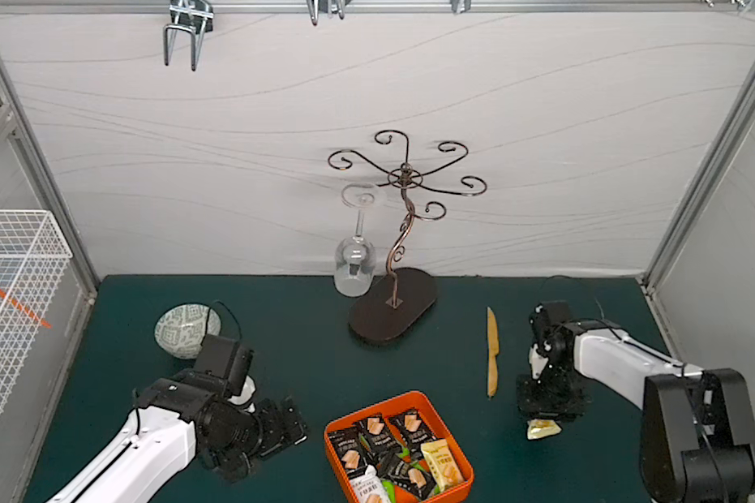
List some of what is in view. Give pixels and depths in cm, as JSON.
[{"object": "yellow plastic knife", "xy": [493, 334], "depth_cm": 114.4}, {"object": "dark metal cup stand", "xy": [399, 296], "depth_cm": 116.6}, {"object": "metal double hook", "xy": [190, 10], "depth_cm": 79.9}, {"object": "clear wine glass", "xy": [356, 261], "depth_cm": 97.2}]
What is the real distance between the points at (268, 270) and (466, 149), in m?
0.48
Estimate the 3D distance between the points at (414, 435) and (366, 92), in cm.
56.1
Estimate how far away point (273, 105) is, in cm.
98.0
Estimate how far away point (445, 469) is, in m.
0.93
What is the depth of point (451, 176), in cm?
95.3
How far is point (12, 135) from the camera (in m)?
0.97
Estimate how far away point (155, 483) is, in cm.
55.2
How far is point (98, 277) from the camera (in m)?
1.25
